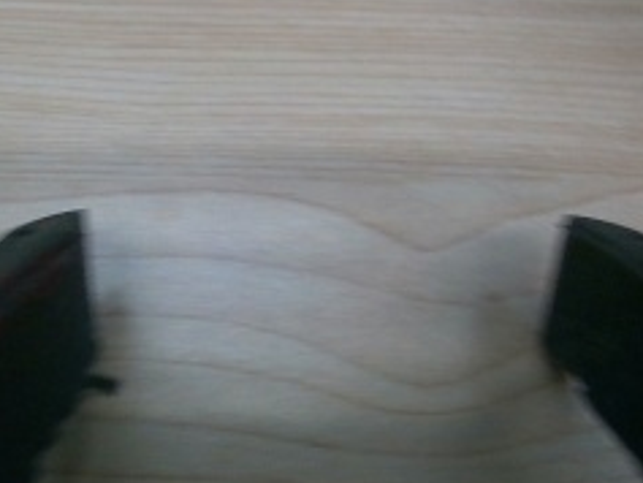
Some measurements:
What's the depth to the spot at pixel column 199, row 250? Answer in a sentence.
From the viewpoint of this photo, the spot at pixel column 199, row 250 is 4.3 in away.

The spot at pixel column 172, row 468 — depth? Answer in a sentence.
From where the picture was taken, the spot at pixel column 172, row 468 is about 3.7 in away.

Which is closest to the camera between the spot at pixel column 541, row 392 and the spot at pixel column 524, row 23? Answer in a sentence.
Between the spot at pixel column 541, row 392 and the spot at pixel column 524, row 23, the one more in the foreground is the spot at pixel column 541, row 392.

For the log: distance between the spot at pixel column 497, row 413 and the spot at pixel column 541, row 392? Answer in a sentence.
The distance separating the spot at pixel column 497, row 413 and the spot at pixel column 541, row 392 is roughly 0.3 in.

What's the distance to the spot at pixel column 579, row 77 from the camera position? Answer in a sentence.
From the viewpoint of this photo, the spot at pixel column 579, row 77 is 5.2 in away.

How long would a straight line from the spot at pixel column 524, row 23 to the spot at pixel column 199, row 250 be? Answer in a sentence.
The direct distance between the spot at pixel column 524, row 23 and the spot at pixel column 199, row 250 works out to 3.6 in.

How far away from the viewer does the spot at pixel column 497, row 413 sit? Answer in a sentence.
From the lens, the spot at pixel column 497, row 413 is about 4.0 in away.

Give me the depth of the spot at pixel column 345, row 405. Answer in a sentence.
The spot at pixel column 345, row 405 has a depth from the camera of 3.9 in.

